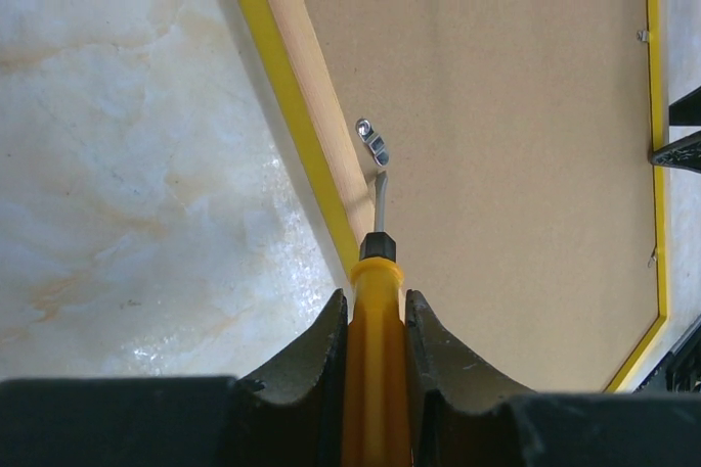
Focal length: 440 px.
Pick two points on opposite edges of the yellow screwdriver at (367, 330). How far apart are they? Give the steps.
Actual span ≈ 1.6 cm
Edge pixels: (348, 330), (404, 330)
Span in the image = 404 - 348 = 56 px
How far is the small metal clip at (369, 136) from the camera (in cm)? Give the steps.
Actual span ≈ 2.5 cm
Edge pixels: (359, 119), (387, 164)
Span in the image = sqrt((387 - 359)^2 + (164 - 119)^2) = 53 px
Depth = focal length * actual span / span in the image = 440 * 2.5 / 53 = 20.8 cm
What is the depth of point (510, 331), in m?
0.301
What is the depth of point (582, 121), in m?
0.316
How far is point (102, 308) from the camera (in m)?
0.152
